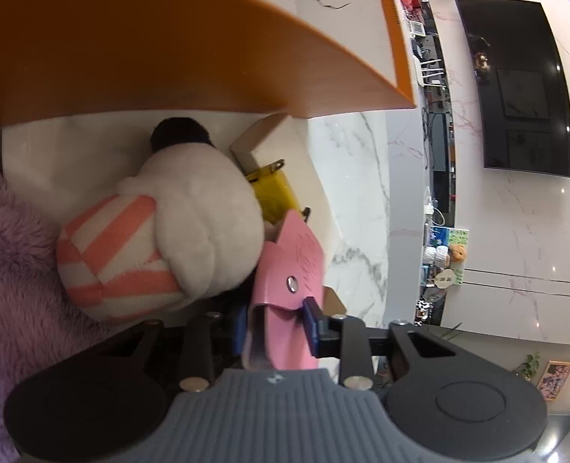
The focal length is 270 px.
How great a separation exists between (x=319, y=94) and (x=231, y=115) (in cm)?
7.5

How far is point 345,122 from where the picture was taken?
39.2 cm

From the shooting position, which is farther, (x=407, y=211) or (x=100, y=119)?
(x=407, y=211)

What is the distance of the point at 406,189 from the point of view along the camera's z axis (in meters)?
1.553

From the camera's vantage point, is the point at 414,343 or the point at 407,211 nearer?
the point at 414,343

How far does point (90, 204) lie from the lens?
13.3 centimetres

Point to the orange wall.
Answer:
(170, 61)

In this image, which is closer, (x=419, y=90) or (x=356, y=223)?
(x=356, y=223)

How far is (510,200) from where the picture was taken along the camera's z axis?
1.302 meters

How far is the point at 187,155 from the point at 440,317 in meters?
2.034

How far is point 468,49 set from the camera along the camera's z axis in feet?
4.166

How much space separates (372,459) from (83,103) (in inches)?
6.92

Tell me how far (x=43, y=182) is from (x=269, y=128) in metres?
0.165

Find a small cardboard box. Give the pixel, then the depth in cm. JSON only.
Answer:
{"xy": [256, 135], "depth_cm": 20.6}

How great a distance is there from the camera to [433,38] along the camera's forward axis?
1.412m

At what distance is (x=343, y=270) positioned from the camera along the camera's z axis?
41.8 centimetres

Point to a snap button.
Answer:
(292,284)

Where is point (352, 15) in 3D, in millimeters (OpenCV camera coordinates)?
(79, -245, 236)

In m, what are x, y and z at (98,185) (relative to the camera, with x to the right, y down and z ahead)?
(-0.111, -0.029, 0.137)

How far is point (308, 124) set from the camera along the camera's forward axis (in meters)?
0.309
